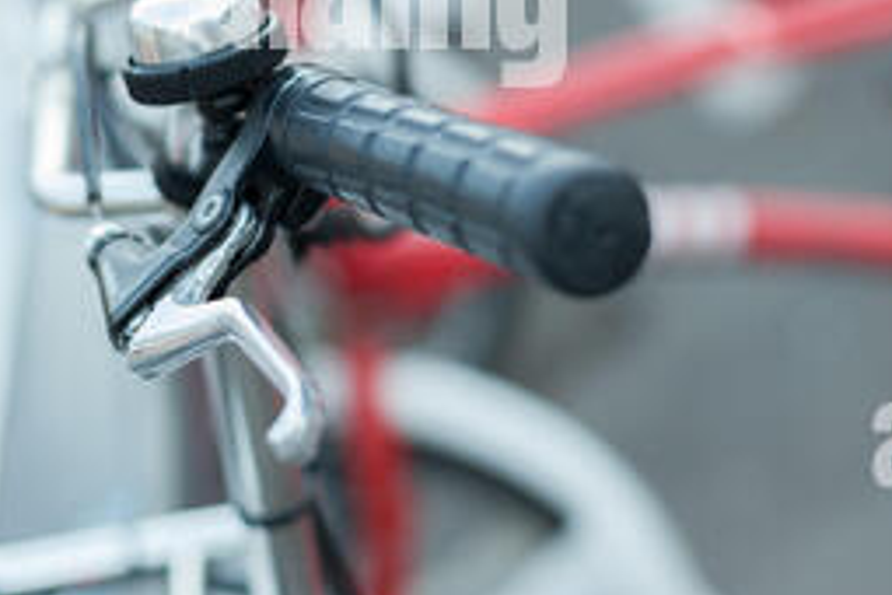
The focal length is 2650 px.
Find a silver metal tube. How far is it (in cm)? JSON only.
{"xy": [281, 572], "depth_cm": 90.5}
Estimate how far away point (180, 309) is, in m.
0.724
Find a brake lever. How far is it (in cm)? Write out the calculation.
Position in the image: (250, 341)
Endpoints: (159, 306), (323, 421)
Size in the image = sqrt((323 - 159)^2 + (421 - 306)^2) = 200 px
Actual size: about 5.5 cm
Depth = focal length * actual size / size in the image = 2650 * 5.5 / 200 = 72.9 cm
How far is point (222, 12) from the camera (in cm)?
75.5
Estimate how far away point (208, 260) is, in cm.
73.8
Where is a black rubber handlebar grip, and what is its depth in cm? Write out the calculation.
Position in the image: (463, 180)
Endpoints: (274, 110), (648, 250)
Size in the image = sqrt((648 - 274)^2 + (250 - 110)^2) = 399 px
Actual size: about 10.4 cm
Depth = focal length * actual size / size in the image = 2650 * 10.4 / 399 = 69.1 cm
